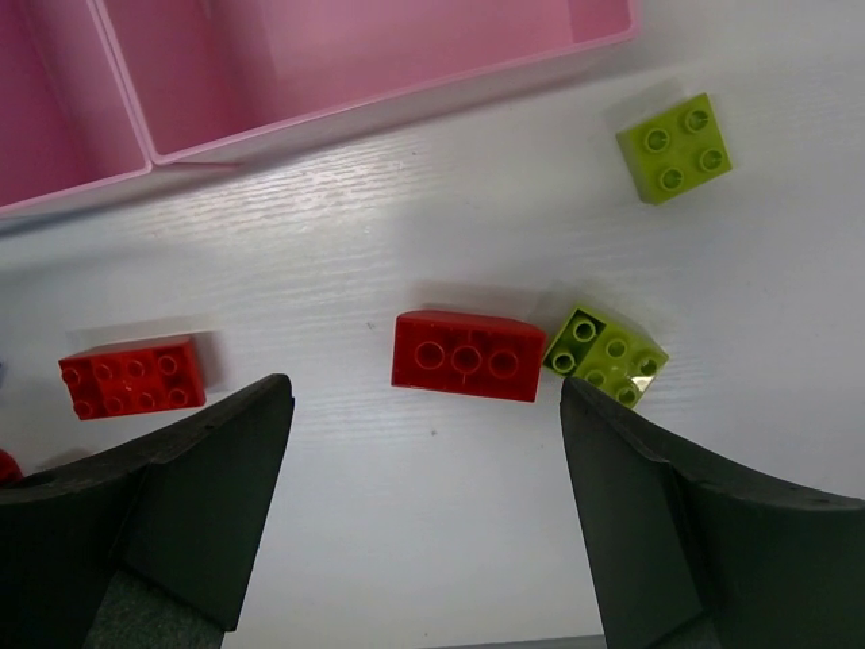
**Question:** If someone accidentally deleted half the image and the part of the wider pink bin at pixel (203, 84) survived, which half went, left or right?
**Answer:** right

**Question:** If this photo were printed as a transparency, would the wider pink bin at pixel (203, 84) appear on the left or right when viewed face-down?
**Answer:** right

